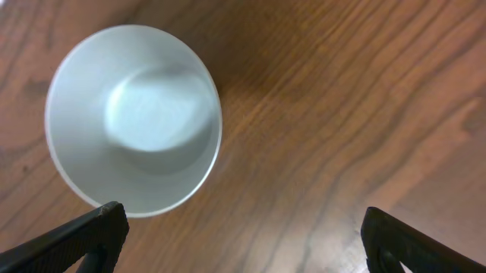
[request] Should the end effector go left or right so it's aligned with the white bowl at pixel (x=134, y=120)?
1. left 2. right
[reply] 1. left
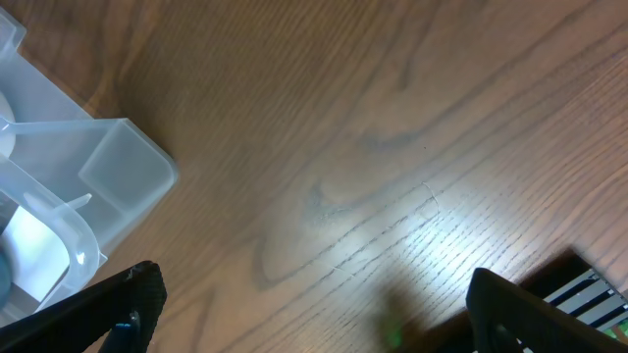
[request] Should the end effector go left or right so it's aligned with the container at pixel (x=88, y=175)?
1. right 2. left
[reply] 2. left
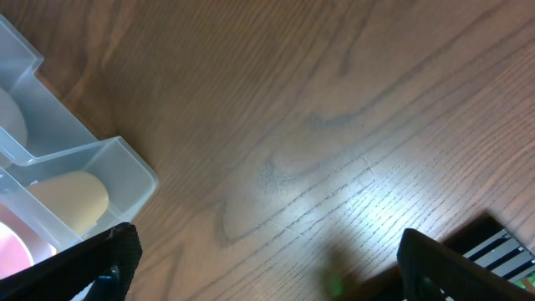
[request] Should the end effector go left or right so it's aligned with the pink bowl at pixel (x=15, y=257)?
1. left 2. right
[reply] 1. left
